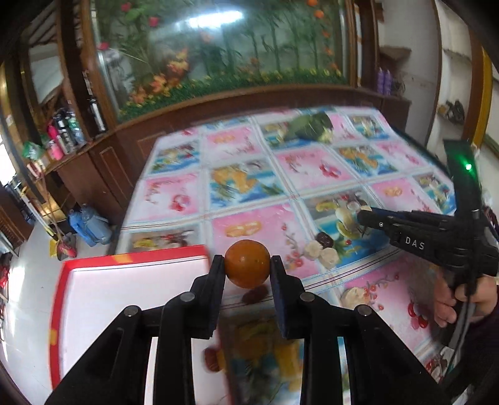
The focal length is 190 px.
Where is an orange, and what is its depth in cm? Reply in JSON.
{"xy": [246, 259], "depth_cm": 11.2}
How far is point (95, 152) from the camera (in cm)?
97.5
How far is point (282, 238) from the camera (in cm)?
25.9
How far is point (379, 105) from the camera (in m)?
1.06
